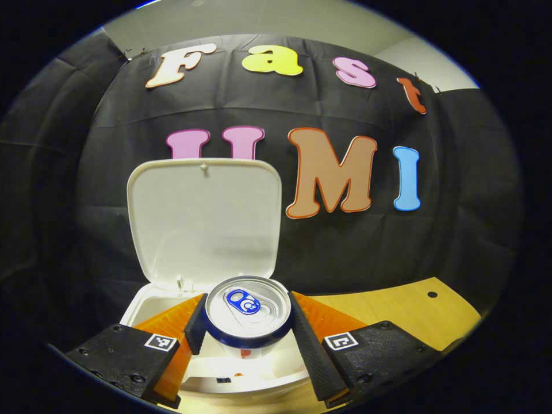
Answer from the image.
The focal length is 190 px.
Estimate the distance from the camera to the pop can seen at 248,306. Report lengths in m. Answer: 0.114m
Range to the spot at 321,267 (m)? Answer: 0.610m
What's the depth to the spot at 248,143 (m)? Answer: 0.501m
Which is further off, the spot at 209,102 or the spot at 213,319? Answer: the spot at 209,102
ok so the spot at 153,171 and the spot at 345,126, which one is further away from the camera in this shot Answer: the spot at 345,126
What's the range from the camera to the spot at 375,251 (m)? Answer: 0.612m
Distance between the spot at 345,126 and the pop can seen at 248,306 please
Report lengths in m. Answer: 0.616m
